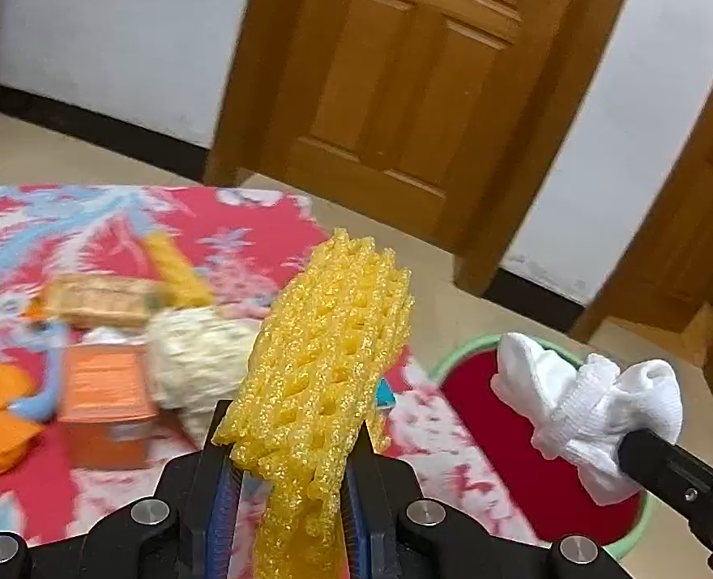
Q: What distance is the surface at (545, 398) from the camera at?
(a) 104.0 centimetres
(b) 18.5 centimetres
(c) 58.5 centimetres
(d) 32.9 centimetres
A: b
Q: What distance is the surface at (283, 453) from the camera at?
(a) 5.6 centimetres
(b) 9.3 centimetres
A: b
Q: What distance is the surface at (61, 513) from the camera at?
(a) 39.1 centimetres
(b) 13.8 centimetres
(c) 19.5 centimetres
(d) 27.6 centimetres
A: c
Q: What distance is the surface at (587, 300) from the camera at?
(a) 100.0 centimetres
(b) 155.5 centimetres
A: b
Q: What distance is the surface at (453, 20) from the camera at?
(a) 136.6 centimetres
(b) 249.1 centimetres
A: a
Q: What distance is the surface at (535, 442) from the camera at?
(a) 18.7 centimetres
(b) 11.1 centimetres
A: a
